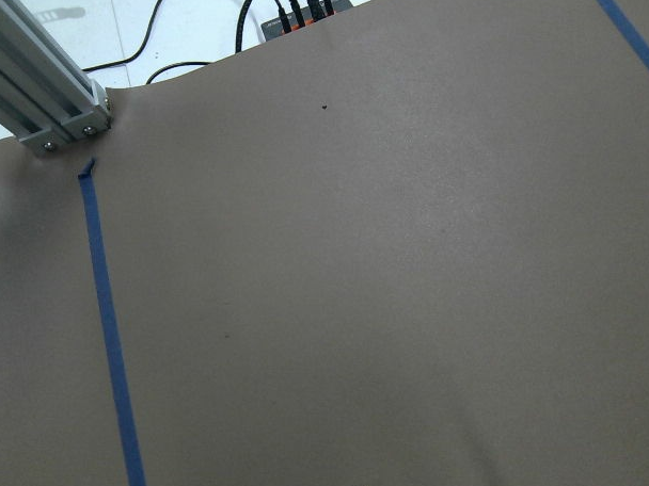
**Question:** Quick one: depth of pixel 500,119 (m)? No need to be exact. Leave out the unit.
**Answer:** 0.34

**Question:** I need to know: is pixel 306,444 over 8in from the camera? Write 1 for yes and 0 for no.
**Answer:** 1

